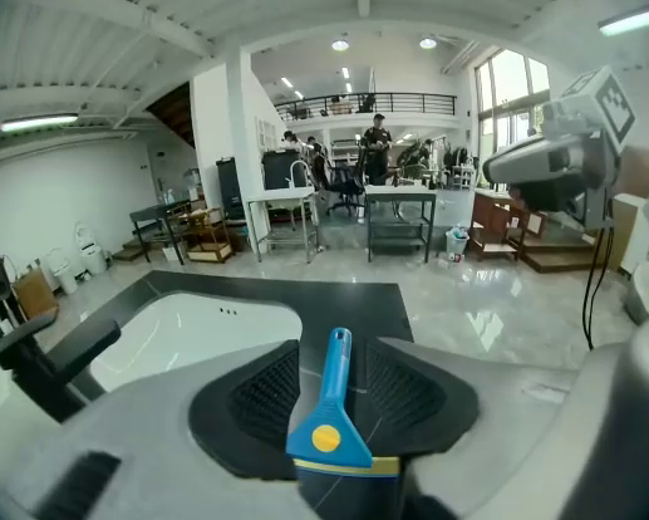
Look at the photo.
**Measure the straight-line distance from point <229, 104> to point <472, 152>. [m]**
It comes to 7.925 m.

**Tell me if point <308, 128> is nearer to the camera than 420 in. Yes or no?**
yes

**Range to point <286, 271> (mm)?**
2116 mm from the camera.

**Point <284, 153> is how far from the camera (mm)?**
Maybe 2373 mm.

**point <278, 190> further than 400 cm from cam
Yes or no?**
no

